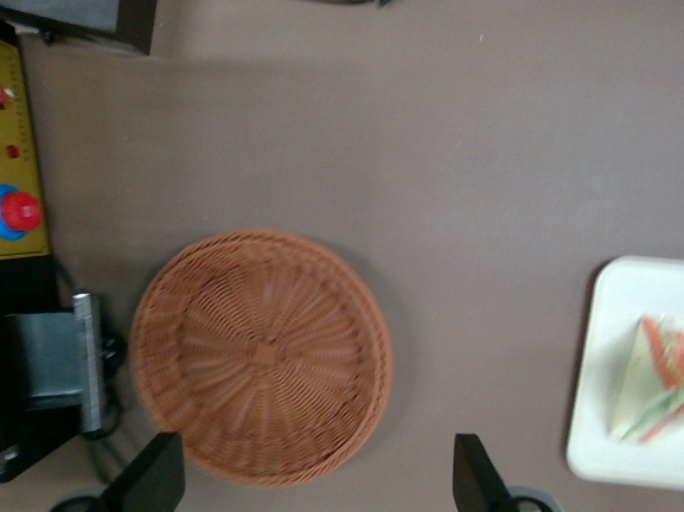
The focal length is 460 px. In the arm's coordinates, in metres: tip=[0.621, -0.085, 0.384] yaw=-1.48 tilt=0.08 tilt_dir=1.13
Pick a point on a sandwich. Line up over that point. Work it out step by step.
Sandwich: at (660, 378)
Where the gripper would land: (365, 302)
Error right in the picture ≈ 0.291 m
Error up in the picture ≈ -0.073 m
Picture right, in the arm's axes = (cos(yaw), sin(yaw)) = (cos(-1.48), sin(-1.48)) = (0.091, -0.996)
Picture up, in the arm's axes = (-sin(yaw), cos(yaw)) = (0.996, 0.091)
Move = error right × picture right + error up × picture up = 0.291 × (0.091, -0.996) + (-0.073) × (0.996, 0.091) = (-0.046, -0.296) m
Goal = tip + move = (0.621, -0.085) + (-0.046, -0.296) = (0.575, -0.381) m
Distance to move = √((-0.046)² + (-0.296)²) = 0.300 m
Lined up before moving (within 0.02 m)? 0.300 ≥ 0.02, so no
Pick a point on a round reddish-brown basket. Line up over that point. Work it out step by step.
Round reddish-brown basket: at (263, 357)
Where the gripper would land: (365, 302)
Error right in the picture ≈ -0.123 m
Error up in the picture ≈ -0.072 m
Picture right, in the arm's axes = (cos(yaw), sin(yaw)) = (cos(-1.48), sin(-1.48)) = (0.091, -0.996)
Picture up, in the arm's axes = (-sin(yaw), cos(yaw)) = (0.996, 0.091)
Move = error right × picture right + error up × picture up = -0.123 × (0.091, -0.996) + (-0.072) × (0.996, 0.091) = (-0.083, 0.116) m
Goal = tip + move = (0.621, -0.085) + (-0.083, 0.116) = (0.538, 0.031) m
Distance to move = √((-0.083)² + 0.116²) = 0.143 m
Lined up before moving (within 0.02 m)? 0.143 ≥ 0.02, so no
